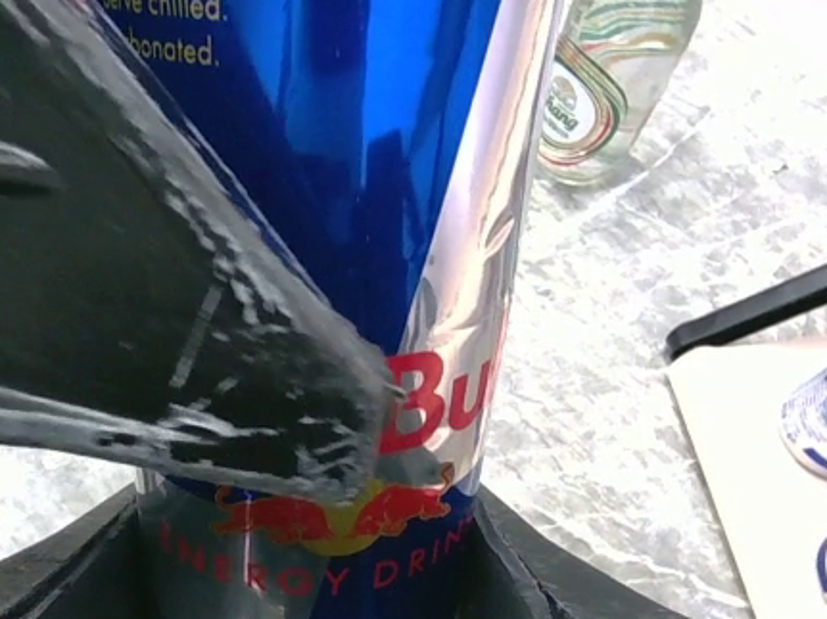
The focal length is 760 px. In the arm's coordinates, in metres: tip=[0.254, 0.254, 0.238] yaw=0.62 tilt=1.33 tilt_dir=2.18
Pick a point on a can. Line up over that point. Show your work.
Can: at (363, 81)
Where the gripper would land: (305, 491)
Gap right in the picture ~ 0.006 m
Gap up in the picture ~ 0.010 m
Picture right, in the arm's axes = (cos(yaw), sin(yaw)) = (cos(0.62), sin(0.62)) = (0.814, 0.581)
Picture up, in the arm's axes = (-sin(yaw), cos(yaw)) = (-0.581, 0.814)
Move = gap right * picture right + gap up * picture up = 0.006 * (0.814, 0.581) + 0.010 * (-0.581, 0.814) = (-0.001, 0.012) m
New position = tip + move = (0.254, 0.254) + (-0.001, 0.012) = (0.253, 0.266) m
Length of the move = sqrt((-0.001)**2 + 0.012**2) = 0.012 m
Lined up before the move (within 0.02 m)? 0.012 < 0.02, so yes
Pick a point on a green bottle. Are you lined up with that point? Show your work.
Green bottle: at (636, 10)
Where the gripper would land: (305, 491)
Gap right in the picture ~ 0.157 m
Gap up in the picture ~ 0.289 m
Picture right, in the arm's axes = (cos(yaw), sin(yaw)) = (cos(0.62), sin(0.62)) = (0.814, 0.581)
Picture up, in the arm's axes = (-sin(yaw), cos(yaw)) = (-0.581, 0.814)
Move = gap right * picture right + gap up * picture up = 0.157 * (0.814, 0.581) + 0.289 * (-0.581, 0.814) = (-0.040, 0.326) m
New position = tip + move = (0.254, 0.254) + (-0.040, 0.326) = (0.214, 0.580) m
Length of the move = sqrt((-0.040)**2 + 0.326**2) = 0.328 m
Lined up (within 0.02 m)? 0.328 >= 0.02, so no
